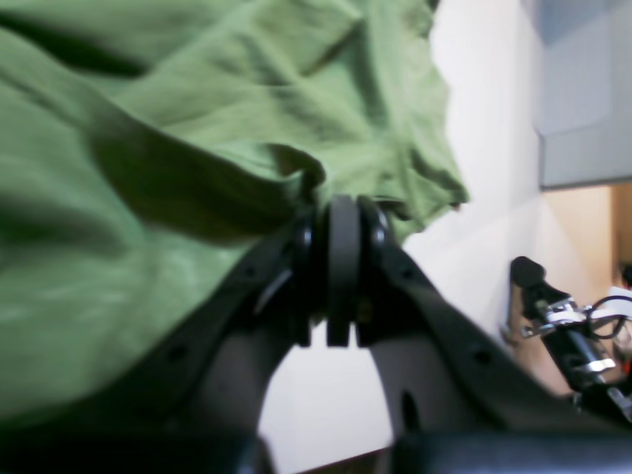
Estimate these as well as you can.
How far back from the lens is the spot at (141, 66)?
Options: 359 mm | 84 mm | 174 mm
174 mm
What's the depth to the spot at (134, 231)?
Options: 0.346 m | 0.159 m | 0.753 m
0.159 m
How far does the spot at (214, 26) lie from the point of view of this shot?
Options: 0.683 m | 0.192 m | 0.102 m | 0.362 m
0.192 m
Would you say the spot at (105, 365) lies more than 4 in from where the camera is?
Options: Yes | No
Yes
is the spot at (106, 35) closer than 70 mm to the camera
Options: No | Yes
No
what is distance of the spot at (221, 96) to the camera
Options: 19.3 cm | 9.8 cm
19.3 cm
